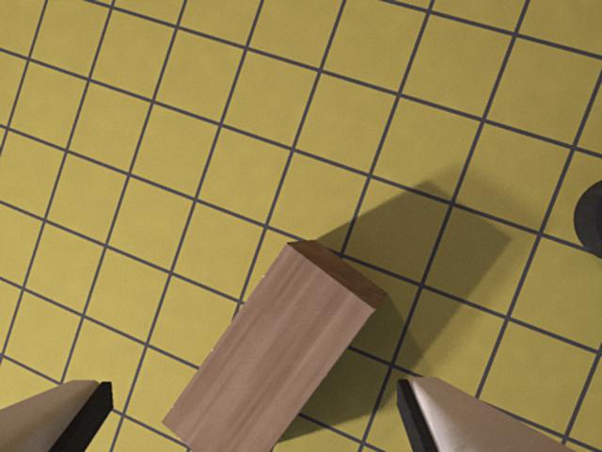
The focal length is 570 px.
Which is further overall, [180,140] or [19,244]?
[19,244]

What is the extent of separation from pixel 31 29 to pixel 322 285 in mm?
208

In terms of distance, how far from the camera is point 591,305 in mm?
228

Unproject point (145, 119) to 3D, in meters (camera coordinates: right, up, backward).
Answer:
(-0.075, 0.052, -0.275)

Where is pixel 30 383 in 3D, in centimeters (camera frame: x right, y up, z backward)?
(-13.8, -8.0, -29.0)

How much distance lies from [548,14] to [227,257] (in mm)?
172

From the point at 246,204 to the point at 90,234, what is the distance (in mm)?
83

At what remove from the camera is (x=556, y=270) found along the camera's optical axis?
0.758 feet

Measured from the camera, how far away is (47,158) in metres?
0.288

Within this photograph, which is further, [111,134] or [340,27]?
[111,134]

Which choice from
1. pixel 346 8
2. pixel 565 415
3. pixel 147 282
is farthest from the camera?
pixel 147 282

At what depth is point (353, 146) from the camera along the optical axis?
25.1 cm

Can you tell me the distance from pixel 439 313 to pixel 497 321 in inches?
0.92

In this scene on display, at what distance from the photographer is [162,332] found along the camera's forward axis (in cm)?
27.2

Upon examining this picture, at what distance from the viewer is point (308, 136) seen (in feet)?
0.839

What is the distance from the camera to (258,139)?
10.29 inches

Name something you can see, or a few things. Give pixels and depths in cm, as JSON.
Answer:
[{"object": "block", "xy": [275, 352], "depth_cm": 20.8}]

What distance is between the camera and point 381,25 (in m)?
0.248
